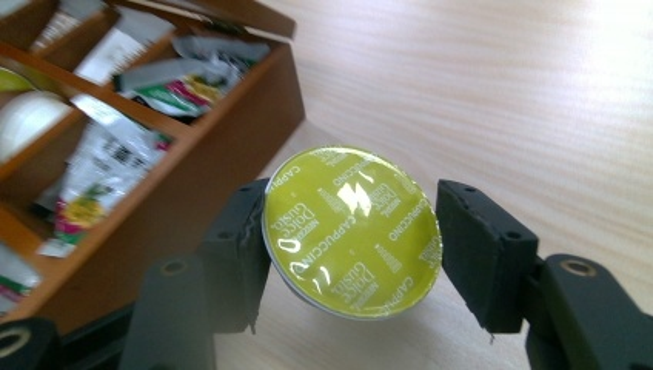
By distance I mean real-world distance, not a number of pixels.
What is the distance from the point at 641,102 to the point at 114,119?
0.865ft

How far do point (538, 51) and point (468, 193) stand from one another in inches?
6.94

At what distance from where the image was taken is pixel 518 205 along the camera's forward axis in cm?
15.7

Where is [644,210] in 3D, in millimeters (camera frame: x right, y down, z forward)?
(142, 11, 148)

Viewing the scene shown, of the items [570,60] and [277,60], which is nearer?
[277,60]

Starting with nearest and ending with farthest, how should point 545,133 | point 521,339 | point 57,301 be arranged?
point 57,301
point 521,339
point 545,133

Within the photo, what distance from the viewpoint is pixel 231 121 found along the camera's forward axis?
0.476 ft

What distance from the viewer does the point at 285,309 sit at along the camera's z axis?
145mm

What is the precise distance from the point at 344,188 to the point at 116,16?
203mm

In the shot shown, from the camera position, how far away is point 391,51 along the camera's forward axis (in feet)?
0.741

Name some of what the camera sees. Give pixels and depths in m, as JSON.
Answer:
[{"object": "capsule", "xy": [353, 232], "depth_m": 0.086}, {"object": "box wall", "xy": [191, 185], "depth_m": 0.140}]

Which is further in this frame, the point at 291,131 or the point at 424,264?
the point at 291,131

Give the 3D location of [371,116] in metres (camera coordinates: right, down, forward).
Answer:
(0.027, -0.040, 0.197)

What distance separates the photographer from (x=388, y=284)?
8.1cm

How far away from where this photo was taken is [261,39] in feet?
0.525

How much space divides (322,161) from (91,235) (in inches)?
3.36

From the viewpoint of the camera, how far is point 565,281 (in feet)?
0.198

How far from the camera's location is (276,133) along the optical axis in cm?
18.1
